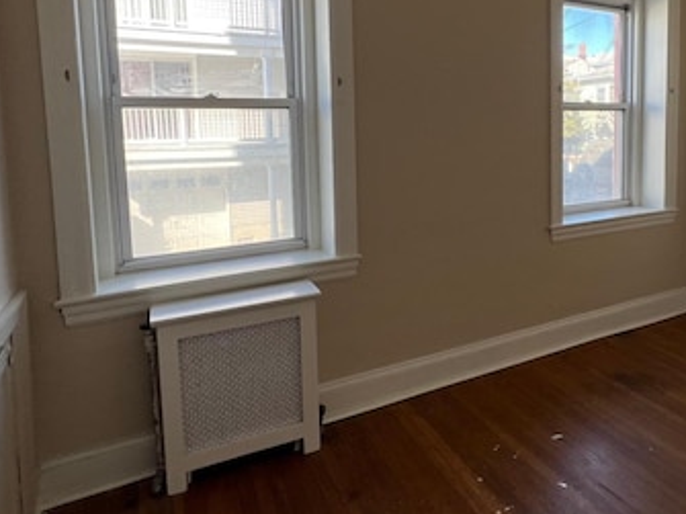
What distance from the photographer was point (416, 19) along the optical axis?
7.14 ft

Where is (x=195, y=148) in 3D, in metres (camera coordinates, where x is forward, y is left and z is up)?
(2.24, 0.58, 0.47)

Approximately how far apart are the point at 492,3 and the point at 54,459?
2.56 meters

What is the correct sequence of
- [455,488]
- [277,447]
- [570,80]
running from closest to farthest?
[455,488]
[277,447]
[570,80]

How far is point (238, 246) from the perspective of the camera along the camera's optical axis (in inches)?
94.5

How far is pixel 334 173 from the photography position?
2234 mm

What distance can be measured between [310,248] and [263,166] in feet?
1.42

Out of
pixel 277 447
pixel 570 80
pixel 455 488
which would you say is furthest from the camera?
pixel 570 80

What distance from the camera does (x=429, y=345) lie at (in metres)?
2.59

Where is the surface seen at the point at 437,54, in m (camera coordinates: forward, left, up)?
(2.24, -0.44, 0.96)

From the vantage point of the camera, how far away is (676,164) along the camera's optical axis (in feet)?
9.62

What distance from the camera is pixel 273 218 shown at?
7.97ft

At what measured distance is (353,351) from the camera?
247 centimetres

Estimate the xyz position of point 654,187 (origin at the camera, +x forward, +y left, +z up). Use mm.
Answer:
(3011, -2061, 446)

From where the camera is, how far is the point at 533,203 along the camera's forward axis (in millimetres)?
2615

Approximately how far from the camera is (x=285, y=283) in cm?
228

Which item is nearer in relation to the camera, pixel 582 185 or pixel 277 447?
pixel 277 447

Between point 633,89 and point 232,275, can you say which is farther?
point 633,89

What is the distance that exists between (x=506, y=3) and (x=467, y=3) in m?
0.24

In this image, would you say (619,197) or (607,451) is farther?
(619,197)

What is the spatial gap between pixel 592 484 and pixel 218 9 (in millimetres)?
2376

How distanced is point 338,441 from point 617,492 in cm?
111

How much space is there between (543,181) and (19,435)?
2.36 m
